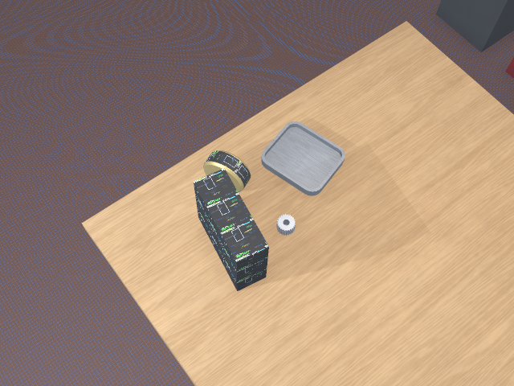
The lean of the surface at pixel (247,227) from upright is 90°.
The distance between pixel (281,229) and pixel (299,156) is 16.5 cm.
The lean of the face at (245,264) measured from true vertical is 0°.
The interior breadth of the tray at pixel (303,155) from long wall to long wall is 10.6 cm.
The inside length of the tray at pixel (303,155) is 12.2 cm.
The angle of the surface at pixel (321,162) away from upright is 90°.
